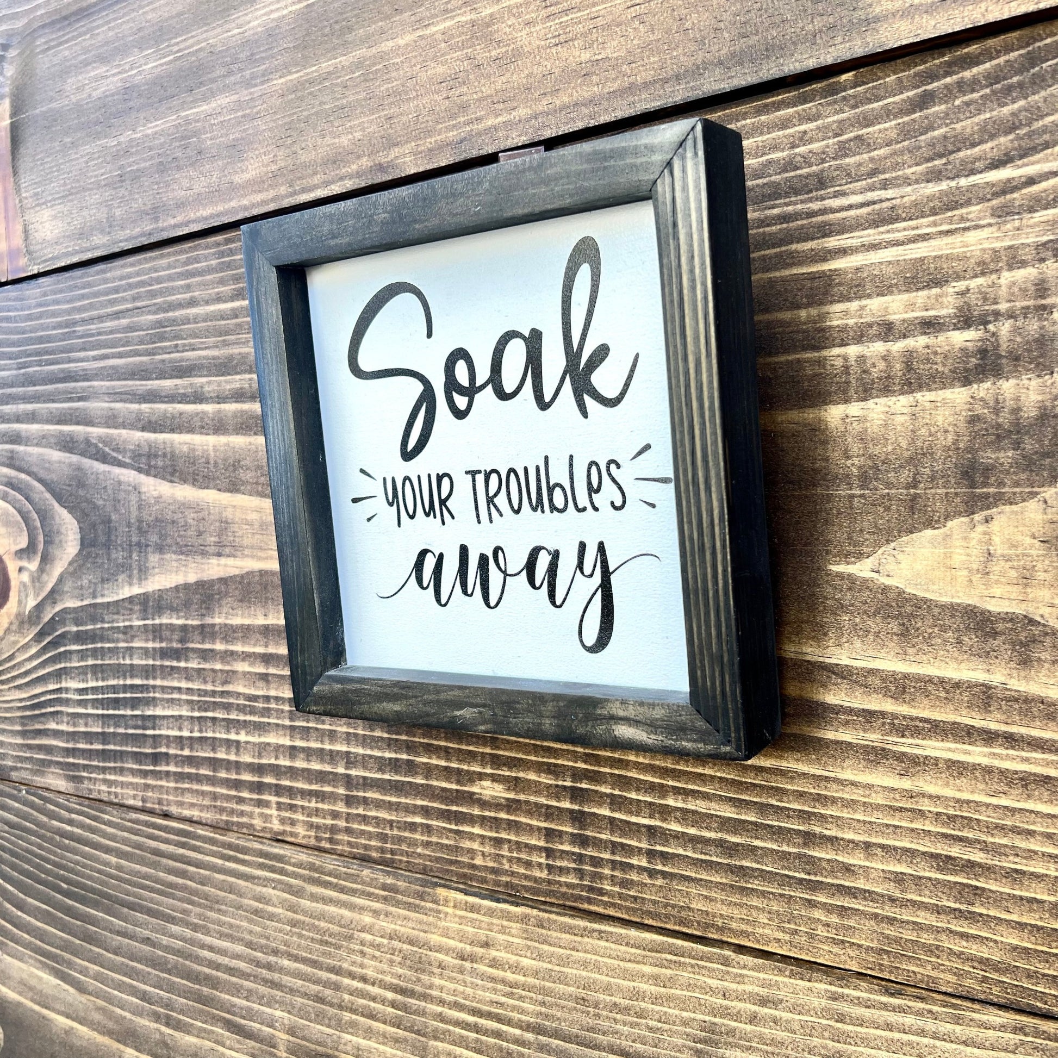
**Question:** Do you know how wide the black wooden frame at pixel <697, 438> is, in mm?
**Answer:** 175

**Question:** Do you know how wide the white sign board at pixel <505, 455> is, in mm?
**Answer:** 144

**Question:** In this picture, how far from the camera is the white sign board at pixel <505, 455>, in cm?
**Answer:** 47.5

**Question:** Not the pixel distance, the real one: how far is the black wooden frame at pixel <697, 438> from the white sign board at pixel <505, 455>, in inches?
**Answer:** 3.0

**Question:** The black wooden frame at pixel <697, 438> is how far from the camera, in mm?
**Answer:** 425

